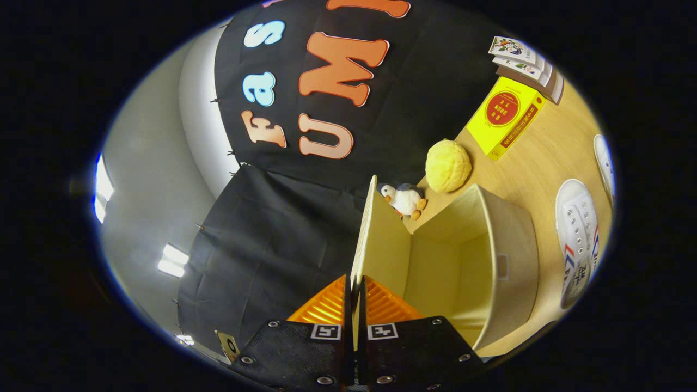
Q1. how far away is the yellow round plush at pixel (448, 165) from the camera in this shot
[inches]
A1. Its depth is about 17 in.

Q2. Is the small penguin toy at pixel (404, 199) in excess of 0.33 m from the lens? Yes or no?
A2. Yes.

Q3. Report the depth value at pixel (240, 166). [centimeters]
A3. 116 cm, roughly.

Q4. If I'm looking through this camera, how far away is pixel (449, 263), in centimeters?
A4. The depth is 33 cm.

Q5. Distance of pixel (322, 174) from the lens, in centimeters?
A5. It's 110 cm away.

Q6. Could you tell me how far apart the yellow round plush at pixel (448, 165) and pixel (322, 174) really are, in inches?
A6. Looks like 32 in.

